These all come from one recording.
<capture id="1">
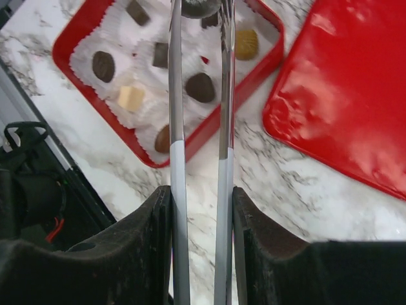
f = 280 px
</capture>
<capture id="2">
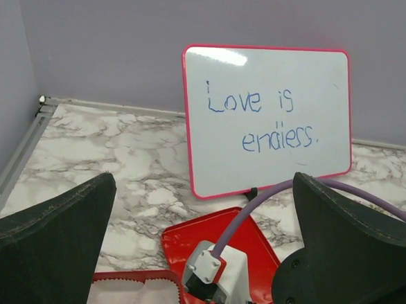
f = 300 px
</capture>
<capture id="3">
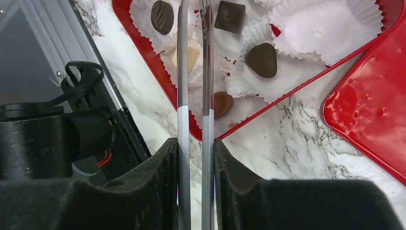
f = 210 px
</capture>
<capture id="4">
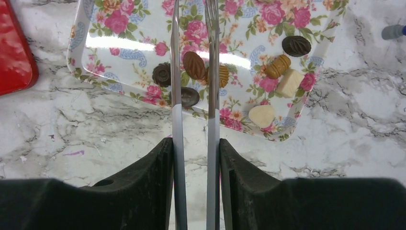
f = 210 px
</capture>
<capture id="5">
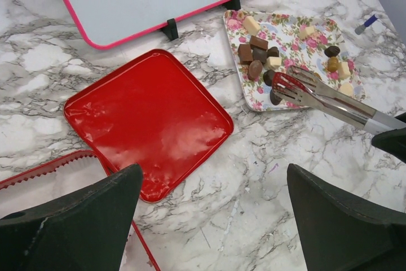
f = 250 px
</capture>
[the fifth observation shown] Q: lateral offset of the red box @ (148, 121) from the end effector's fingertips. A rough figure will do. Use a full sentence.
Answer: The lateral offset of the red box @ (148, 121) from the gripper fingertips is 11 centimetres left.
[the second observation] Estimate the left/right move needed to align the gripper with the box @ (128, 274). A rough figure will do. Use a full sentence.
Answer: The side-to-side move that centers the gripper on the box @ (128, 274) is 13 centimetres left.
